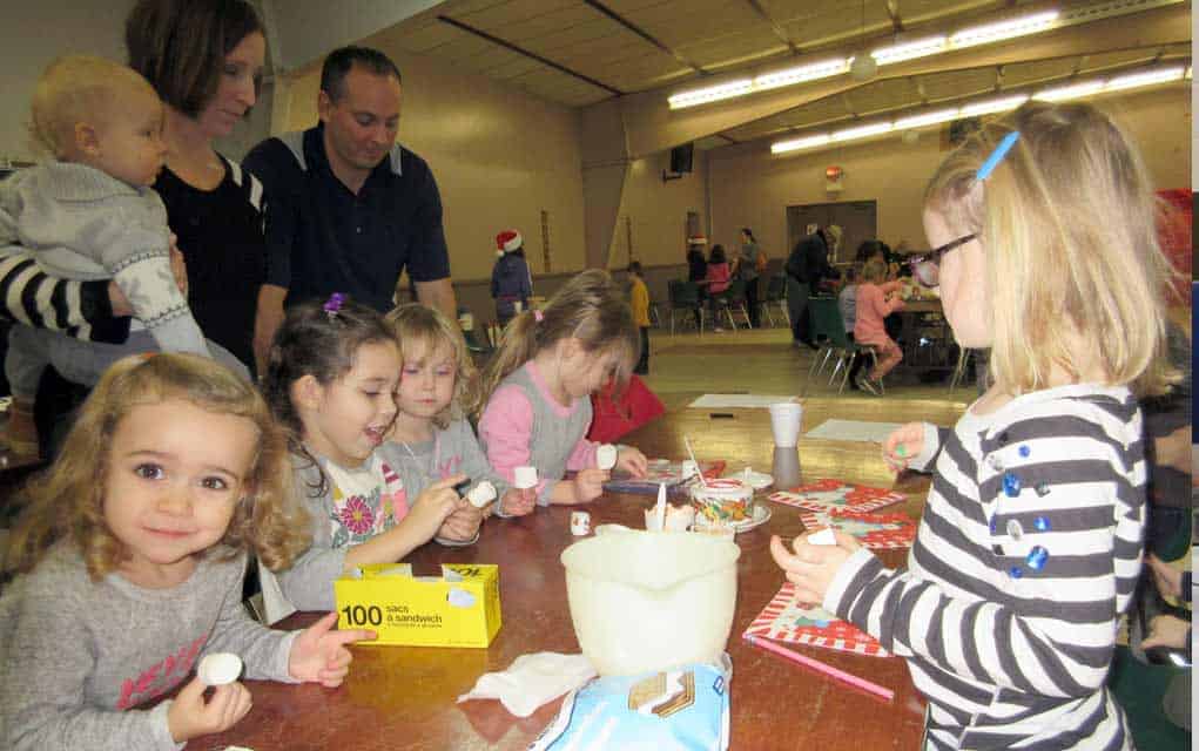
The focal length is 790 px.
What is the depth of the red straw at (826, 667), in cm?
83.5
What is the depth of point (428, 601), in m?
0.928
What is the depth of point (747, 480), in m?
1.591
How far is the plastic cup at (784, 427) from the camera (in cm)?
163.5
